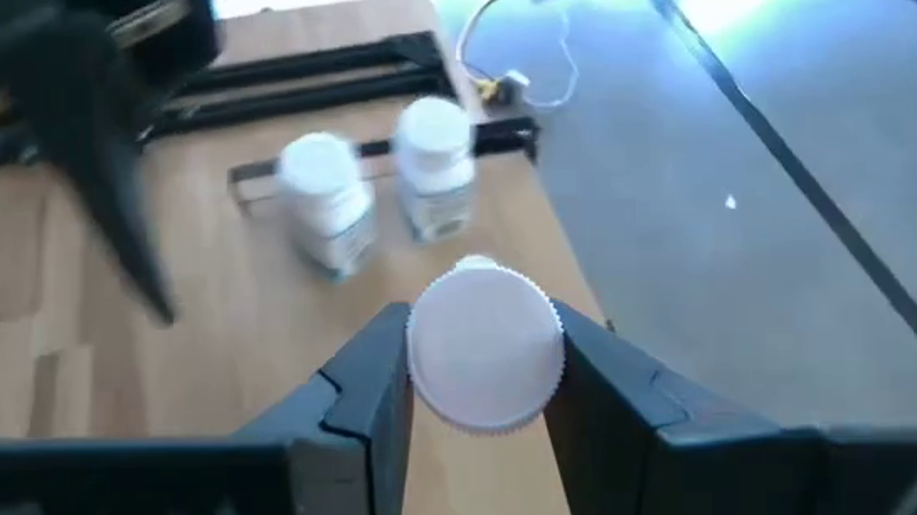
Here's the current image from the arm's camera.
**Question:** If the camera faces along -z, as in OpenGL, which would have the smaller z coordinate, the white bottle near (433, 138) or the cap near (485, 323)?
**Answer:** The white bottle

**Question:** Rotate this image 180 degrees: would the cap near (485, 323) then appear higher than the white bottle near (433, 138)?
**Answer:** Yes

